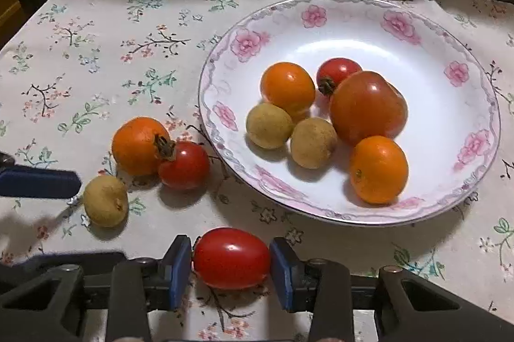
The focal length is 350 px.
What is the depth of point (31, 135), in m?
0.243
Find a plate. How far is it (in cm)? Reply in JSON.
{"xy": [475, 167], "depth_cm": 14.2}
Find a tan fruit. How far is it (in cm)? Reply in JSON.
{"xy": [105, 200], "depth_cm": 18.0}
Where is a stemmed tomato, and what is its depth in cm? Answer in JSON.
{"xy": [185, 165], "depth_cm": 18.1}
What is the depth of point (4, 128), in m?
0.253
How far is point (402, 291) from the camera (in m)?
0.075
